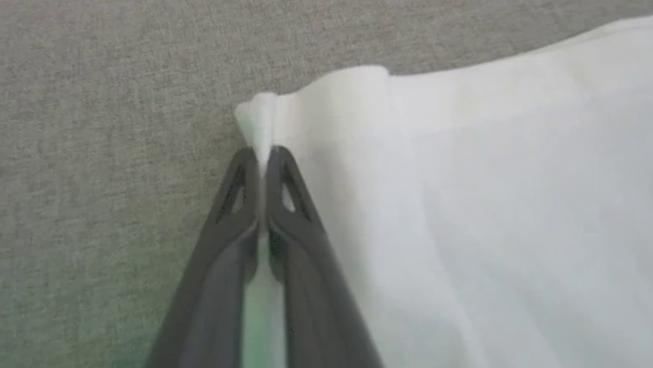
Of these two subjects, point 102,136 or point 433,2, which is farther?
point 433,2

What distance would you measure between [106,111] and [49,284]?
0.163 ft

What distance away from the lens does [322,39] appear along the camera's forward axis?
0.423 ft

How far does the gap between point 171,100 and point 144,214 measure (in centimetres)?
3.4

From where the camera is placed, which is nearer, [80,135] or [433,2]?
[80,135]

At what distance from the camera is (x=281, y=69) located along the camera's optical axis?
123mm

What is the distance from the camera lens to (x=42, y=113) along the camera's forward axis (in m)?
0.108

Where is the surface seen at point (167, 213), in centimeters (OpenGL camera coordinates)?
(-4.2, -0.8, -10.7)

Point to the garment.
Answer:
[551,221]

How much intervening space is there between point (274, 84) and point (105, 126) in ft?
0.169

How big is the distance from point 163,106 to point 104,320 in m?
0.060

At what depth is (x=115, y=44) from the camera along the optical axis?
0.386ft

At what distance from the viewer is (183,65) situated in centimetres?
11.8

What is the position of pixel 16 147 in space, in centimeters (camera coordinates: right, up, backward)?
(-8.9, 1.0, -10.4)

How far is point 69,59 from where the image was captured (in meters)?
0.114

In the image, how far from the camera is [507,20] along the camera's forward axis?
142mm

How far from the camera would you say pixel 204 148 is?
11.2 cm
